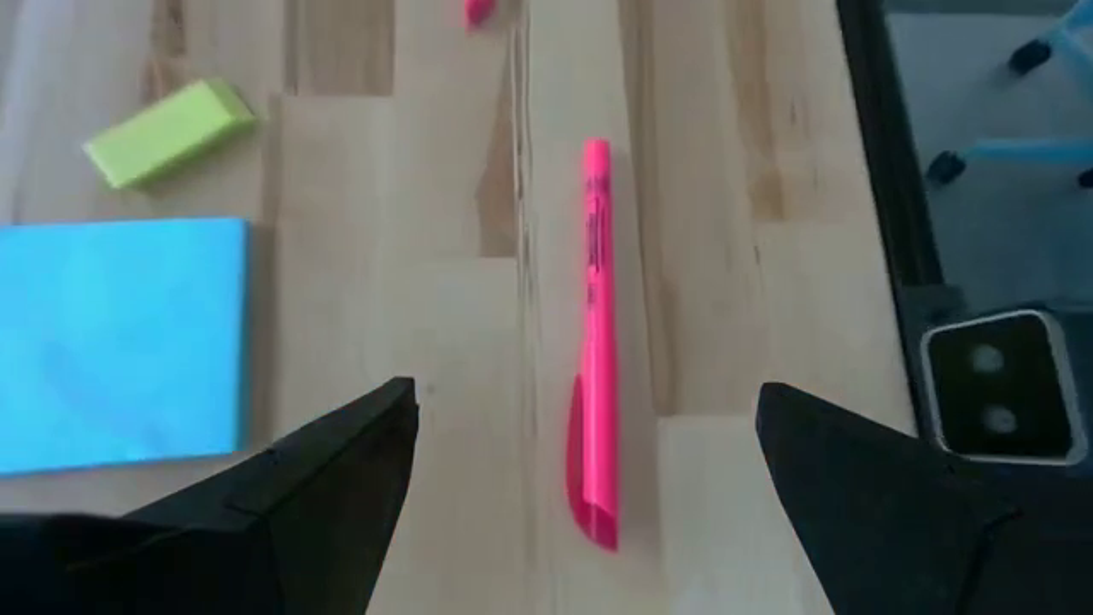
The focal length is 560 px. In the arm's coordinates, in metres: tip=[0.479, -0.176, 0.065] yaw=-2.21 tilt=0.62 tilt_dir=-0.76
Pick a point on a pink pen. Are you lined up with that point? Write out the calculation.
Pink pen: pixel (593, 415)
Going straight down, the gripper lands at: (561, 432)
Error right in the image: about 0.009 m
Error up in the image: about 0.004 m
Image right, in the arm's axes = (cos(yaw), sin(yaw)) = (cos(-2.21), sin(-2.21)) = (-0.597, -0.803)
Image up, in the arm's axes = (-sin(yaw), cos(yaw)) = (0.803, -0.597)
Move = error right * image right + error up * image up = 0.009 * (-0.597, -0.803) + 0.004 * (0.803, -0.597) = (-0.002, -0.010) m
Target = tip + move = (0.479, -0.176) + (-0.002, -0.010) = (0.477, -0.186) m
Length of the move = sqrt((-0.002)^2 + (-0.010)^2) = 0.010 m
Lined up (within 0.02 m)? 0.010 < 0.02, so yes
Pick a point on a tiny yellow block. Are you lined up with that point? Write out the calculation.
Tiny yellow block: pixel (202, 113)
Going straight down, the gripper lands at: (561, 432)
Error right in the image: about -0.126 m
Error up in the image: about 0.107 m
Image right, in the arm's axes = (cos(yaw), sin(yaw)) = (cos(-2.21), sin(-2.21)) = (-0.597, -0.803)
Image up, in the arm's axes = (-sin(yaw), cos(yaw)) = (0.803, -0.597)
Move = error right * image right + error up * image up = -0.126 * (-0.597, -0.803) + 0.107 * (0.803, -0.597) = (0.161, 0.037) m
Target = tip + move = (0.479, -0.176) + (0.161, 0.037) = (0.640, -0.139) m
Length of the move = sqrt(0.161^2 + 0.037^2) = 0.165 m
Lined up (within 0.02 m)? 0.165 >= 0.02, so no
